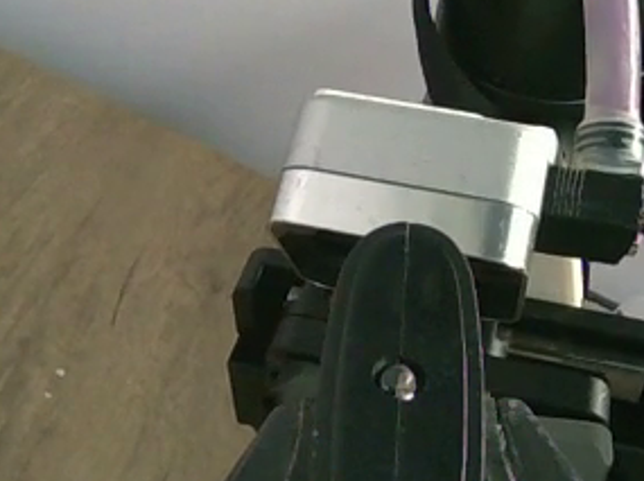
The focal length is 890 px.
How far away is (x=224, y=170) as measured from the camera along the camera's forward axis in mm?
734

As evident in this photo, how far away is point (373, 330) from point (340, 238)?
0.057 meters

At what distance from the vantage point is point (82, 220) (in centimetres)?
60.5

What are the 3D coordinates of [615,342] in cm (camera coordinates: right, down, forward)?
(6.3, 2.2, 19.1)

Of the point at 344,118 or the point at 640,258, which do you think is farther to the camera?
the point at 640,258

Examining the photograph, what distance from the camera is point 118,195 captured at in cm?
64.1

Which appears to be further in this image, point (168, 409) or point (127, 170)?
point (127, 170)

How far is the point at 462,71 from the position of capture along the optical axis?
0.741 feet

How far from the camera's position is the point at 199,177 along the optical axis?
27.84 inches

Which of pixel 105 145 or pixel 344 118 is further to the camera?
pixel 105 145

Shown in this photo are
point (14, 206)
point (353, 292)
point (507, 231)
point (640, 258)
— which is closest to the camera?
point (353, 292)

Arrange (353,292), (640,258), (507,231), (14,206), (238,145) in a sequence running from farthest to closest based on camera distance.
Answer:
1. (238,145)
2. (14,206)
3. (640,258)
4. (507,231)
5. (353,292)

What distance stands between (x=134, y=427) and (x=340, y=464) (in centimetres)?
44.1

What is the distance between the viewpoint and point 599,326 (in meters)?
0.191

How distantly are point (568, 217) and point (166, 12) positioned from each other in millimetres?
648

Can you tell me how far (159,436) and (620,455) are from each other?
34.4cm

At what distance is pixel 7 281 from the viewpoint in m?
0.535

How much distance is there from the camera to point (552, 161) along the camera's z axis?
0.140 meters

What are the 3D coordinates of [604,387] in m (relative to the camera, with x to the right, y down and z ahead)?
(0.059, 0.031, 0.186)

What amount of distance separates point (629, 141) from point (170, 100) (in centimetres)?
67.0

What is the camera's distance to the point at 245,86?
769mm

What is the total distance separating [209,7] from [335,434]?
27.20 inches

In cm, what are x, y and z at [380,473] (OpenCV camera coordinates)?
(0.5, 2.0, 7.9)
